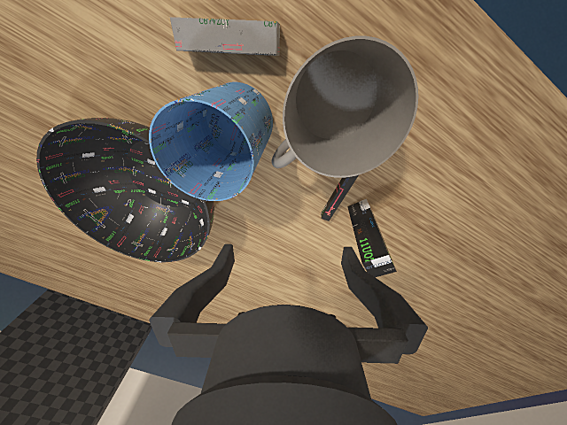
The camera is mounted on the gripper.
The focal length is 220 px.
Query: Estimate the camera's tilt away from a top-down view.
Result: 36 deg
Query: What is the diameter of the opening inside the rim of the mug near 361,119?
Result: 3.7 in
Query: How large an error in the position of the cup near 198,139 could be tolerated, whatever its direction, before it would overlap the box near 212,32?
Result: 1.0 in
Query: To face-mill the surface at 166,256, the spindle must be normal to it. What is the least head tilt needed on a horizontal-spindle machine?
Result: 7 deg
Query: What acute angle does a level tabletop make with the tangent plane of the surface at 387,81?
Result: 86 deg
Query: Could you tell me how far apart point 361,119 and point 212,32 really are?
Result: 6.7 in
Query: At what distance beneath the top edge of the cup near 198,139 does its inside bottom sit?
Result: 4.4 in
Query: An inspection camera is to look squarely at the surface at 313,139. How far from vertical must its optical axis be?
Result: 85 deg
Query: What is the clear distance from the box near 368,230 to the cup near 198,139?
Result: 5.8 in
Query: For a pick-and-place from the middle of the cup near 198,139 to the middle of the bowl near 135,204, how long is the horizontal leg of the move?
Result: 5.8 in
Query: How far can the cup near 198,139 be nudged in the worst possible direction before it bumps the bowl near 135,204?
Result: 0.3 in
